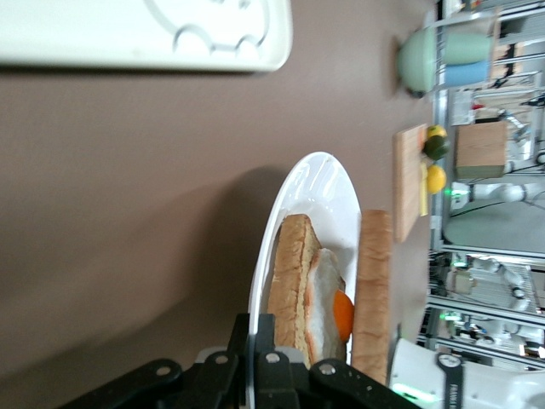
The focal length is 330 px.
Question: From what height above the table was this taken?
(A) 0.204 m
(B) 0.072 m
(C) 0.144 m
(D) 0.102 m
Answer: (C)

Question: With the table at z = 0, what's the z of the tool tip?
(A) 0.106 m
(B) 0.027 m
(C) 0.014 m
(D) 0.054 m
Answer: (D)

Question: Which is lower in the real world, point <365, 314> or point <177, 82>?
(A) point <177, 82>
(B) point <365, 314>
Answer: (A)

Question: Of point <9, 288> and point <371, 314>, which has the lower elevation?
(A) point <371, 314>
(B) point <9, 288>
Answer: (B)

